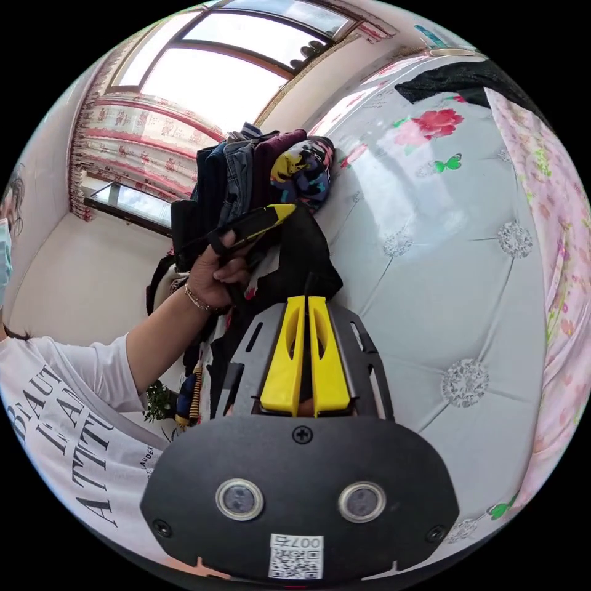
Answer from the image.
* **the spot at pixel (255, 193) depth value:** 13 inches
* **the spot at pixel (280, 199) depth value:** 13 inches
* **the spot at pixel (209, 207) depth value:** 14 inches
